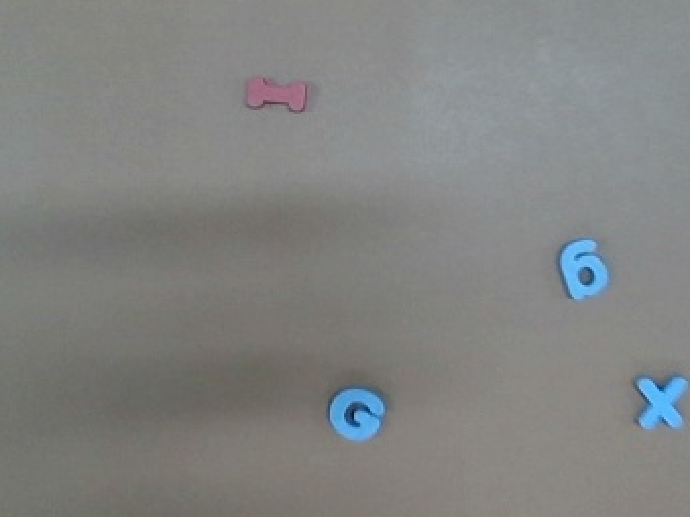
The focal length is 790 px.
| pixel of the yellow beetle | Not in the image. |
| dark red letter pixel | <275, 98> |
